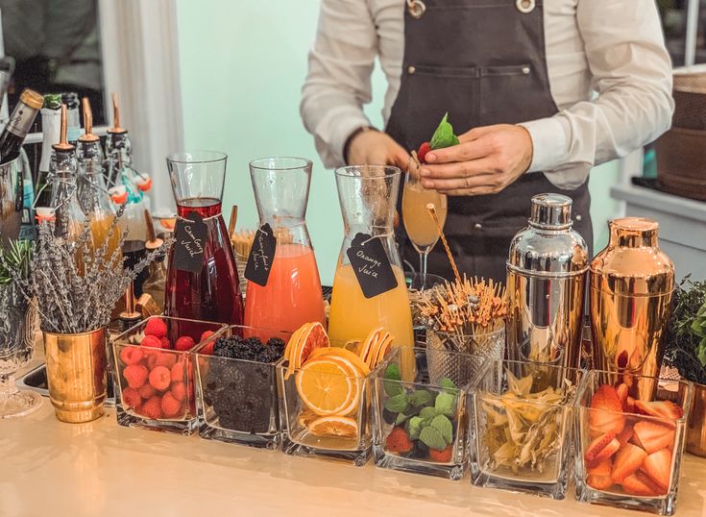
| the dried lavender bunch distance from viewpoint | 157 centimetres. |
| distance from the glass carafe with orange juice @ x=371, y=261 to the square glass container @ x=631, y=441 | 36 centimetres. |
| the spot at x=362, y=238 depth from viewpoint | 155 centimetres. |
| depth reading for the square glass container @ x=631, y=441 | 138 centimetres. |
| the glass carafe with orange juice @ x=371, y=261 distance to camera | 155 centimetres. |
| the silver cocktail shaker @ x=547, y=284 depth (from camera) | 148 centimetres. |
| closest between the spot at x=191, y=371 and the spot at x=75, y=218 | The spot at x=191, y=371. |
